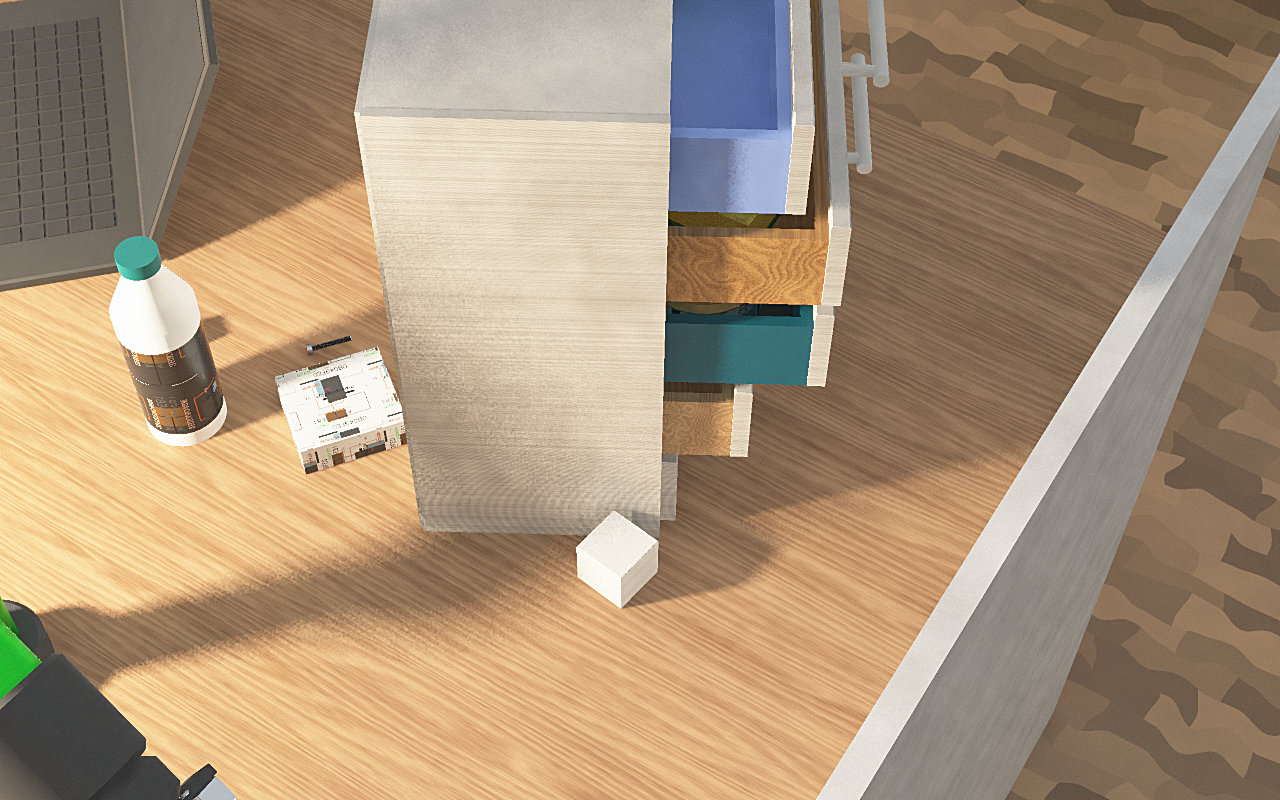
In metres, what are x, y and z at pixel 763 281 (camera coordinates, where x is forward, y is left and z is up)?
(1.143, -0.076, 0.073)

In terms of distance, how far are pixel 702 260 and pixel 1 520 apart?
58.6cm

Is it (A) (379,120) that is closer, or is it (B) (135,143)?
(A) (379,120)

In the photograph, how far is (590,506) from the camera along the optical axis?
52.19 inches

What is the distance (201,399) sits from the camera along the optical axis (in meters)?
1.37

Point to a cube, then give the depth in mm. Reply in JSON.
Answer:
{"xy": [617, 559], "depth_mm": 1295}

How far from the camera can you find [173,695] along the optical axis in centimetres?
127.4

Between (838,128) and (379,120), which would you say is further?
(838,128)

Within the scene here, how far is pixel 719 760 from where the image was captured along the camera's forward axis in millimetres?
1247

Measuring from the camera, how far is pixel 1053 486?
1145 millimetres

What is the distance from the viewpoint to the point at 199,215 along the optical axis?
60.91 inches

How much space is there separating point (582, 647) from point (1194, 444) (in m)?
1.36

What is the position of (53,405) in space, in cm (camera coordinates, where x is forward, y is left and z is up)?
(142.5, 45.3, -0.4)

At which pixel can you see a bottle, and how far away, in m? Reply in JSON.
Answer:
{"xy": [165, 347], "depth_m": 1.311}

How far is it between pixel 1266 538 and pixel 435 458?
1406 mm

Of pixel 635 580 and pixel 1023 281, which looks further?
pixel 1023 281

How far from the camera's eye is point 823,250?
111.9cm

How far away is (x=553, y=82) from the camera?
3.419 feet

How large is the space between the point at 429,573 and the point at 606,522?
13.6cm
